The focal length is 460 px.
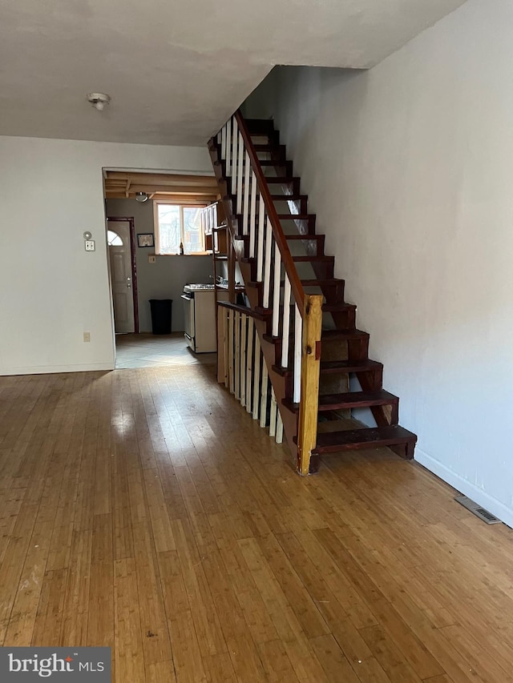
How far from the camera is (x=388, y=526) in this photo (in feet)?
7.28

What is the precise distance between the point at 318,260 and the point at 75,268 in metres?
2.81

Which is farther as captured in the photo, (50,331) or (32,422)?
(50,331)

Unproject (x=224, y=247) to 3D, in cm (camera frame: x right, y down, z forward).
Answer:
(-49, -142, 696)

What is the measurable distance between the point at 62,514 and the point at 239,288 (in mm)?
3292

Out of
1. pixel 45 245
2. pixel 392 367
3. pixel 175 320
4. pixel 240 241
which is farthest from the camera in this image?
pixel 175 320

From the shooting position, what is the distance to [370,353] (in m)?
3.39

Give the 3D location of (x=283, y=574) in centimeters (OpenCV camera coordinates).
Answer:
(11, 95, 189)

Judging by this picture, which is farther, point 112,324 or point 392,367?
point 112,324

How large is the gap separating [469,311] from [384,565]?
4.30 feet

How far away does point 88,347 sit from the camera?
17.3 ft

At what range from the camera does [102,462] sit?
291 centimetres

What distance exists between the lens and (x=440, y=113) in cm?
253

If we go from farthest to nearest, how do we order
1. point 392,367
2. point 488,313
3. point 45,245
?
point 45,245
point 392,367
point 488,313

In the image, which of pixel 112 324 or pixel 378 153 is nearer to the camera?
pixel 378 153

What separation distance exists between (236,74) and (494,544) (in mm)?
3135

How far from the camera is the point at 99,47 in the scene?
2670 millimetres

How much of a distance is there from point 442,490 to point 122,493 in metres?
1.76

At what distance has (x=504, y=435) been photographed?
2211 millimetres

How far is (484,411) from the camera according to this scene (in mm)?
2328

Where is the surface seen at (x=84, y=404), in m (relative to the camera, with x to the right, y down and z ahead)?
(-1.51, 0.56, 4.06)

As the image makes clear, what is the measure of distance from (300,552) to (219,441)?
1.29 meters

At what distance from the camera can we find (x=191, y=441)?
322 centimetres
